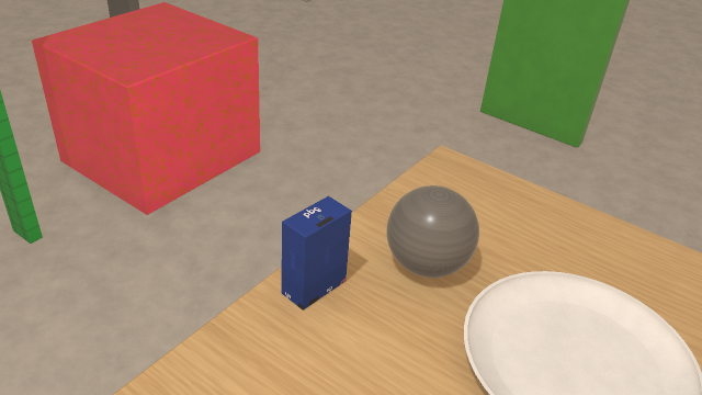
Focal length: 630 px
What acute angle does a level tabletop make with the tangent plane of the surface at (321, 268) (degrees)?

90°

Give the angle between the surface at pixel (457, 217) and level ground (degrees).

38°

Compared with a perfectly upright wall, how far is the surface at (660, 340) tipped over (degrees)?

65°

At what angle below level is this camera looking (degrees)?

36°

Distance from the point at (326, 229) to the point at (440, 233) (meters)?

0.078m

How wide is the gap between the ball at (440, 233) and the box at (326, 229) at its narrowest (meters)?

0.032m

